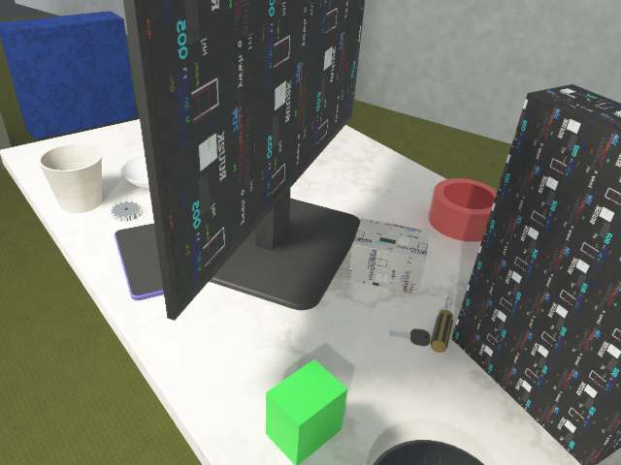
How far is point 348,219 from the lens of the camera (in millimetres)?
780

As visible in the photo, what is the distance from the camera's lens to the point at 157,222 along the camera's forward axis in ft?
1.360

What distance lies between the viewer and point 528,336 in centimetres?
50.4

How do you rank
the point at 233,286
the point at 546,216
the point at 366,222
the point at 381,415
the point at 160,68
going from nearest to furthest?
the point at 160,68 < the point at 546,216 < the point at 381,415 < the point at 233,286 < the point at 366,222

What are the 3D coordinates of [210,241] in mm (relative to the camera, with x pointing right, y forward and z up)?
(-95, 500, -9)

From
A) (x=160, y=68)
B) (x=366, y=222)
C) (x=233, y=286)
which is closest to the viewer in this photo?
(x=160, y=68)

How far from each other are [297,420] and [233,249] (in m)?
0.197

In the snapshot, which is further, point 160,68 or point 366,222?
point 366,222

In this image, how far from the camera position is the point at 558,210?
439mm

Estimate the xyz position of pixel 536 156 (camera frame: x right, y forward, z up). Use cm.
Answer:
(19.1, 44.5, 6.4)

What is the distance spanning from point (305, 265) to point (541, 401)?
31.5 centimetres

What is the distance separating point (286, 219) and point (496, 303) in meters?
0.309

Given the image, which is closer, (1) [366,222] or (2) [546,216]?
(2) [546,216]

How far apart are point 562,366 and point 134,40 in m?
0.443

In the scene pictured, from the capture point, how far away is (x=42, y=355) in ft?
4.881

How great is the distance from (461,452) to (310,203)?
45.0cm

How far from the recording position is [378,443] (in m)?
0.494

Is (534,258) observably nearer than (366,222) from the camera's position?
Yes

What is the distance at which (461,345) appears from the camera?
59.5 cm

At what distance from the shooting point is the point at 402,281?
661 millimetres

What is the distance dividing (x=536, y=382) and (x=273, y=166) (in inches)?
13.95

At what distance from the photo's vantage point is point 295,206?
0.800 metres

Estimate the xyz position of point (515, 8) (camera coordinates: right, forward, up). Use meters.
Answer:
(0.980, 2.509, 1.072)
